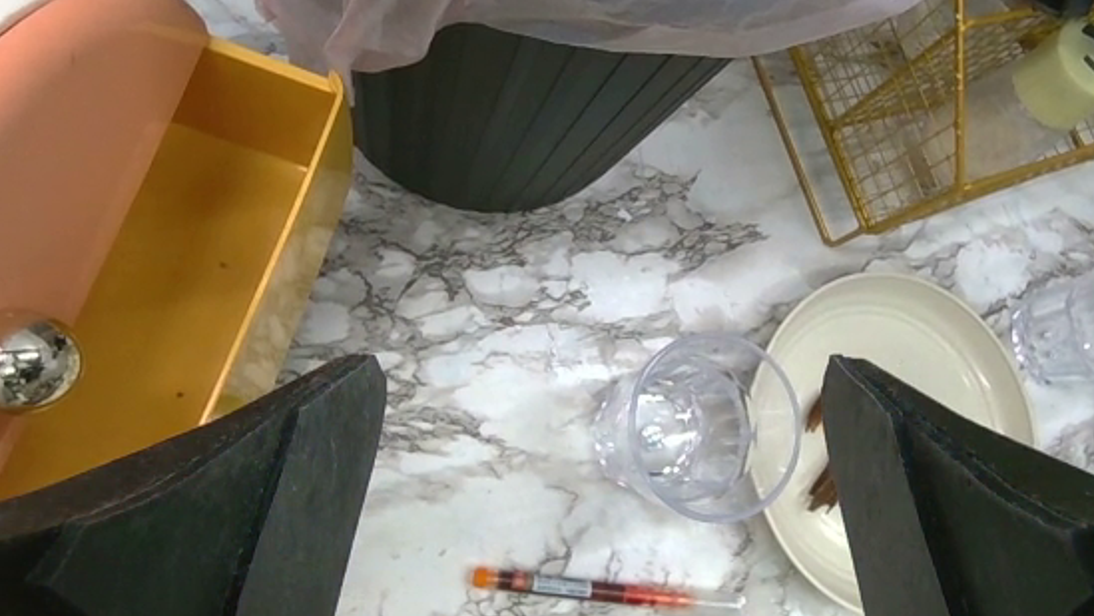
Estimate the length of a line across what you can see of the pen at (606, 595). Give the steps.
True span ≈ 14.7 cm
Endpoints: (470, 581), (742, 609)
Span in the image = √((742 − 470)² + (609 − 581)²) = 273 px
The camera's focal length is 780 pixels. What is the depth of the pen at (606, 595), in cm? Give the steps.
Distance = focal length × true span ÷ span in the image = 780 × 14.7 ÷ 273 = 42.0 cm
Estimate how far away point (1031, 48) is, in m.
0.416
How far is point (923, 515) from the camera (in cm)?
9.9
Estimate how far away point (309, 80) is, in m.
0.239
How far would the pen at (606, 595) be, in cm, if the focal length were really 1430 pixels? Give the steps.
Distance = focal length × true span ÷ span in the image = 1430 × 14.7 ÷ 273 = 77.0 cm
